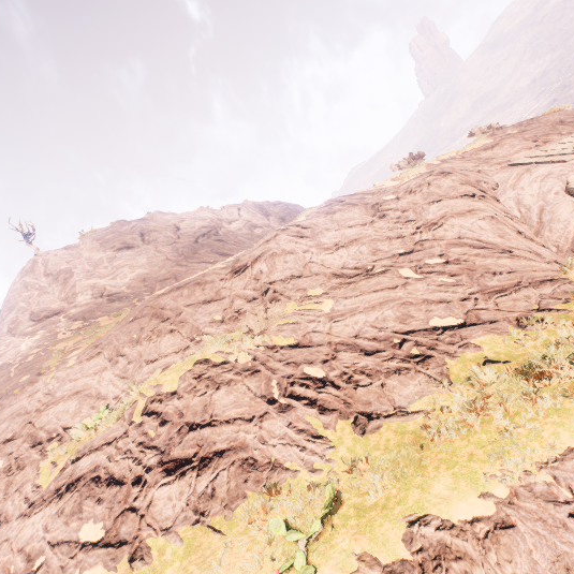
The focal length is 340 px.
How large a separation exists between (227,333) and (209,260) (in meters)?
19.6

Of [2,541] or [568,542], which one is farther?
[2,541]

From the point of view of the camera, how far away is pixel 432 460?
365cm

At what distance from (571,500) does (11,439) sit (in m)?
12.7

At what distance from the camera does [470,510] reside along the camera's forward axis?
2.85 metres

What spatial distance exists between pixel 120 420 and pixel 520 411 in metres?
7.32

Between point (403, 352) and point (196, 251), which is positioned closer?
point (403, 352)

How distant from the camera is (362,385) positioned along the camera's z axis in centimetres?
561

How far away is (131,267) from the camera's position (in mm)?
28892

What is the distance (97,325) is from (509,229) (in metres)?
18.3

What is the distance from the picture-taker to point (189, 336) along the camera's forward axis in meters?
10.1

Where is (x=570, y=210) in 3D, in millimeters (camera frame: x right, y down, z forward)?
(7094, -1884, 8507)

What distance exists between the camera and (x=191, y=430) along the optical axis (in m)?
5.94

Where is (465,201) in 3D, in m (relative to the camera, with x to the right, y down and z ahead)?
(5.09, -2.42, 9.81)

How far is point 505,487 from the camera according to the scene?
2.92 m

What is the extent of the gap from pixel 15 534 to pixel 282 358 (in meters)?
5.67

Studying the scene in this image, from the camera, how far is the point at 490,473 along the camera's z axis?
10.2 ft

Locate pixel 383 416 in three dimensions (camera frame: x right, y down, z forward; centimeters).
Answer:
(143, 193, 492)

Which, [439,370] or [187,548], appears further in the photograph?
[439,370]

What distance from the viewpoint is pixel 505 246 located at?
8.42m

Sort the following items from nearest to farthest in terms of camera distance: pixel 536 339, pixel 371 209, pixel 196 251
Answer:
pixel 536 339
pixel 371 209
pixel 196 251

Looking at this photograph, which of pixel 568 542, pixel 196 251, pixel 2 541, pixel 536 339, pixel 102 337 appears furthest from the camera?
pixel 196 251

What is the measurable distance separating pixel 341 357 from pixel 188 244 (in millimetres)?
27670
